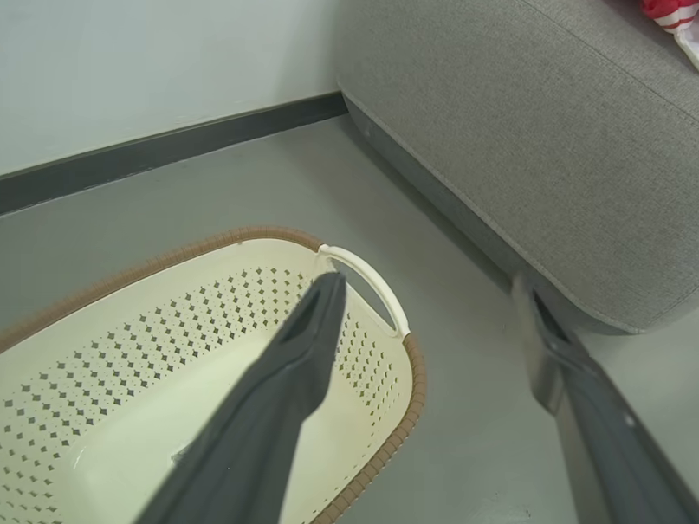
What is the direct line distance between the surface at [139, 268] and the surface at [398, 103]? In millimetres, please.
345
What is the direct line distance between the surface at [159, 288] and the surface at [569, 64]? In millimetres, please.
409
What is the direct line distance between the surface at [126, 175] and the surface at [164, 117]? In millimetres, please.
93
